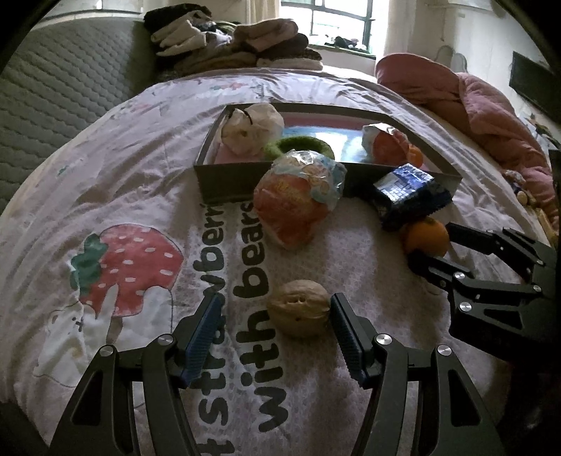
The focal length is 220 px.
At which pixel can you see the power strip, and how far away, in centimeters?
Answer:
not in the image
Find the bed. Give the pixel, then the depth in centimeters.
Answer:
(115, 147), 27.5cm
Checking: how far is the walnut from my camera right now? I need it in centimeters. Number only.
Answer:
10.5
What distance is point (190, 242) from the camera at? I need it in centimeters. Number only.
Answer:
15.2
